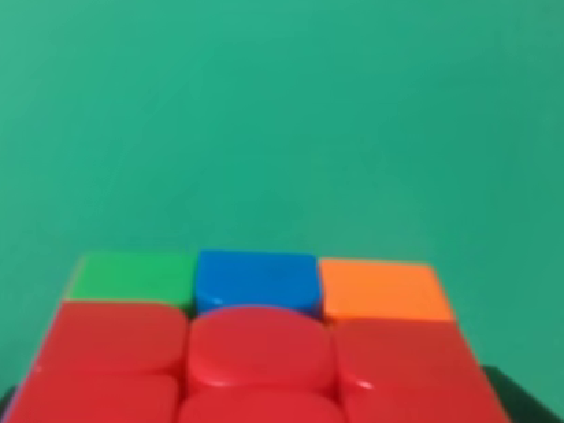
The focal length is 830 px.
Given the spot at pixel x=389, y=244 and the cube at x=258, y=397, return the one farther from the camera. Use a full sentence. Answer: Between the spot at pixel x=389, y=244 and the cube at x=258, y=397, the object deeper in the scene is the spot at pixel x=389, y=244.
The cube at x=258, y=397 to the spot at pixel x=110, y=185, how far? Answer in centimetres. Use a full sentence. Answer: Measured point to point, the cube at x=258, y=397 and the spot at pixel x=110, y=185 are 40 cm apart.
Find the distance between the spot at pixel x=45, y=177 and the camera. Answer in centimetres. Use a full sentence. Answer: In this image, the depth of the spot at pixel x=45, y=177 is roughly 50 cm.
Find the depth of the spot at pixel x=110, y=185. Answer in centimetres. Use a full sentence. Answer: The spot at pixel x=110, y=185 appears at a camera distance of 48 cm.
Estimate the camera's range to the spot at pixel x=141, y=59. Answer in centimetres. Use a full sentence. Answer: The spot at pixel x=141, y=59 appears at a camera distance of 49 cm.
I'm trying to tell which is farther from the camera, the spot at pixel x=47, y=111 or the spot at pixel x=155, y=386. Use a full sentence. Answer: From the camera's viewpoint, the farther of the spot at pixel x=47, y=111 and the spot at pixel x=155, y=386 is the spot at pixel x=47, y=111.
